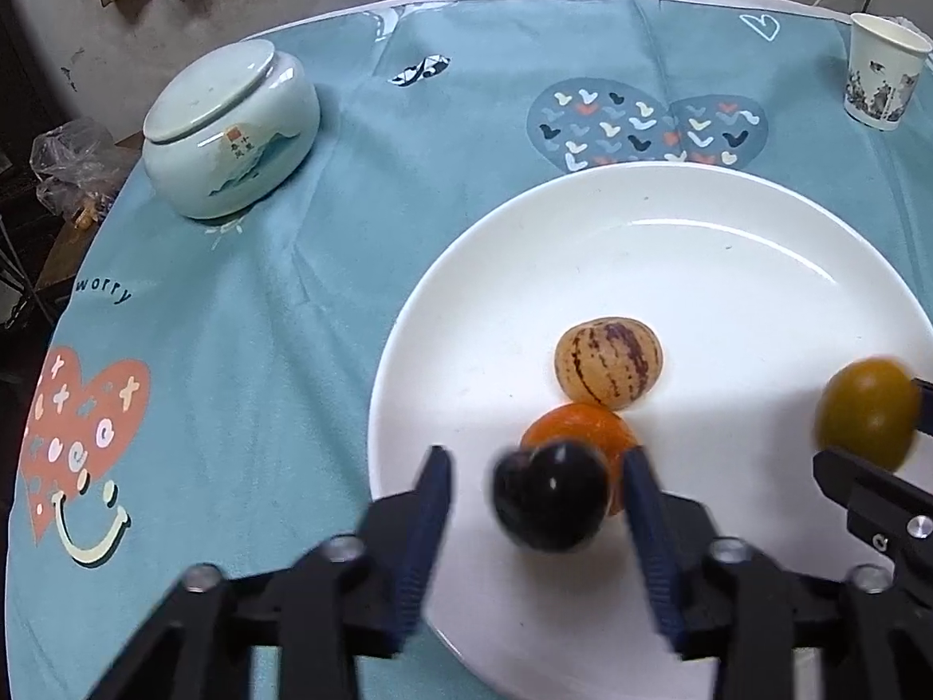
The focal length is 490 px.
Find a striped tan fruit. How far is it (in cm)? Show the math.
Location: (607, 360)
Endpoints: (554, 363), (662, 363)
Size in the image = 662 - 554 = 108 px
Real size ≈ 4.1 cm
Distance from the camera = focal length · real size / size in the image = 490 · 4.1 / 108 = 18.6 cm
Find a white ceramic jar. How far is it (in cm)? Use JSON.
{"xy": [230, 126], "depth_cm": 23.6}
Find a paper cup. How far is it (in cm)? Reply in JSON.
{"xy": [886, 54], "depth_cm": 24.7}
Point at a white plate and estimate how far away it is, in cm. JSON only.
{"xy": [757, 292], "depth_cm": 22.5}
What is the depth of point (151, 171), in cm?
24.1
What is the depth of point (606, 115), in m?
0.309
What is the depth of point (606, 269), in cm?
23.4
